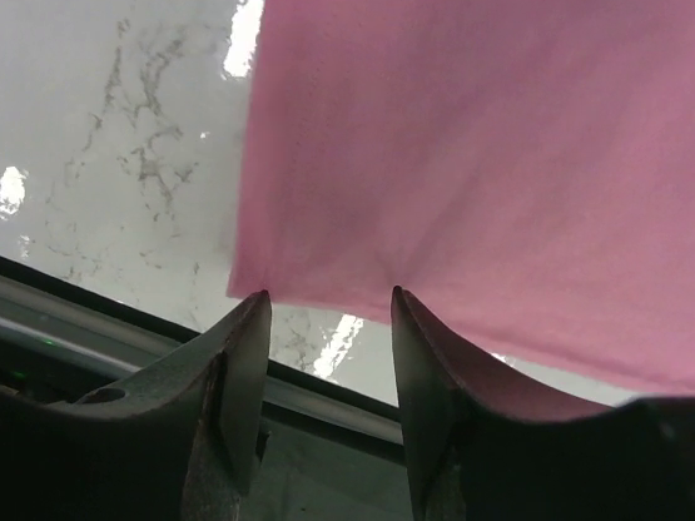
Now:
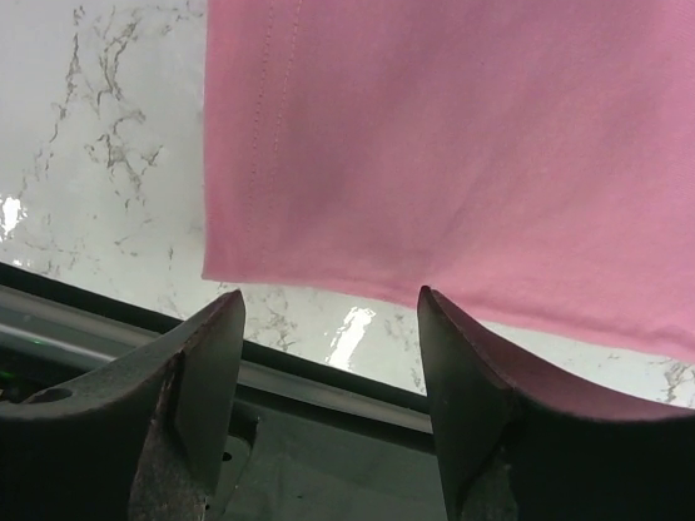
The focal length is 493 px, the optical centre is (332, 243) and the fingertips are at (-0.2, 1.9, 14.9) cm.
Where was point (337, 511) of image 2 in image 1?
out of view
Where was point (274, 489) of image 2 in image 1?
[279, 500]
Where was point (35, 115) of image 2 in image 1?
[70, 124]
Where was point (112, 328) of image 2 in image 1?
[131, 334]
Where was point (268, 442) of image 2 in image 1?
[276, 455]
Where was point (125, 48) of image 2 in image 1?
[169, 64]
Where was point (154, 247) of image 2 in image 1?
[180, 261]
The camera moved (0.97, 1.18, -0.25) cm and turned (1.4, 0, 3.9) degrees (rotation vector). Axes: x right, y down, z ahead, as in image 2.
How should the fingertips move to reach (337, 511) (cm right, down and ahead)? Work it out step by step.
In image 1: out of view, so can't triangulate
Depth ≈ 23.0 cm
Right of the camera ≈ 0.2 cm
Down from the camera ≈ 12.7 cm
From the fingertips = (right, down, depth) − fingertips = (0.2, 12.7, 23.0) − (-0.2, 1.9, 14.9) = (0.4, 10.8, 8.1) cm
If I closed now, would that point be between the fingertips? no
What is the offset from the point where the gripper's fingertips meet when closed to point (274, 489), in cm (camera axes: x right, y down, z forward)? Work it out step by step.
In image 1: (279, 500)
Lens distortion: small
Without the rotation = (279, 500) rotated by (-1.4, 0, -3.9) degrees = (297, 519)
Parallax in y = 519 − 489 = 30 px
Pixels from centre = 519 − 243 = 276 px
Depth = (focal length × move down − pixels from centre × move ahead) ÷ parallax = (493 × 1.18 − 276 × (-0.25)) ÷ 30 = (581.74 − (-69)) ÷ 30 = 650.74 ÷ 30 = 21.7 cm
Right of the camera = (x − centre x) × depth ÷ focal length = (274 − 332) × 21.7 ÷ 493 = -2.6 cm
Down from the camera = (y − centre y) × depth ÷ focal length = (489 − 243) × 21.7 ÷ 493 = 10.8 cm
From the fingertips = (right, down, depth) − fingertips = (-2.6, 10.8, 21.7) − (-0.2, 1.9, 14.9) = (-2.4, 8.9, 6.8) cm
If I closed now, would that point be between the fingertips? no
